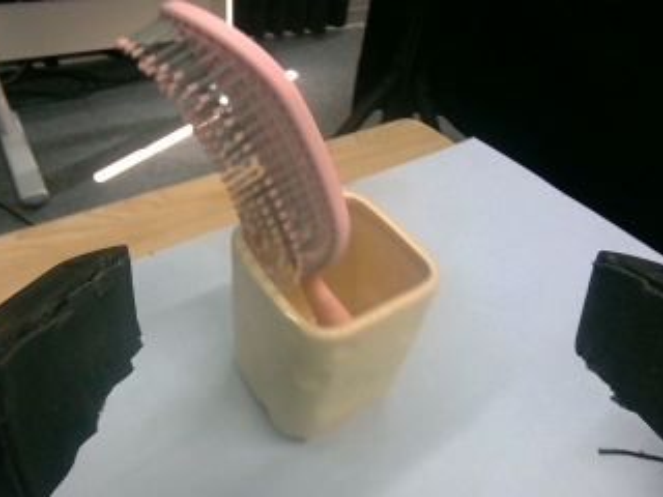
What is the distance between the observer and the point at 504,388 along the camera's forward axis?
30.6 centimetres

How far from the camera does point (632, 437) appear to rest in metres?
0.294

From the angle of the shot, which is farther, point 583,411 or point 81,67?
point 81,67

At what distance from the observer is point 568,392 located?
1.021 ft

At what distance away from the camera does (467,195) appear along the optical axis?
0.458 m

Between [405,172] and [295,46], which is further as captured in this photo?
[295,46]

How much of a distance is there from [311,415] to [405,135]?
16.51 inches

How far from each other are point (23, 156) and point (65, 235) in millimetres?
1179

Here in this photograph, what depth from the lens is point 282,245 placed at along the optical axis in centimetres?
18.2

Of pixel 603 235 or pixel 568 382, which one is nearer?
pixel 568 382

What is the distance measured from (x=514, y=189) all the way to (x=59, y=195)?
125.5 centimetres

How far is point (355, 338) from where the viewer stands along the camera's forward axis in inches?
7.46

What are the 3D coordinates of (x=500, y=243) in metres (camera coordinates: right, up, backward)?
(0.153, 0.005, -0.413)

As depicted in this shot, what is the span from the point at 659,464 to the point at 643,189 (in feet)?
2.205

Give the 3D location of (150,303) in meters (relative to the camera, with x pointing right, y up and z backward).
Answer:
(-0.128, -0.039, -0.312)

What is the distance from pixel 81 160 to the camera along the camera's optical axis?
54.46 inches

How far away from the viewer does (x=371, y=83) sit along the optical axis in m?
1.502

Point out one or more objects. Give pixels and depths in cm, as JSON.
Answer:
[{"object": "cream square cup", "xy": [326, 332], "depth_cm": 18.4}, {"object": "pink hairbrush", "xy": [260, 156], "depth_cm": 15.6}]
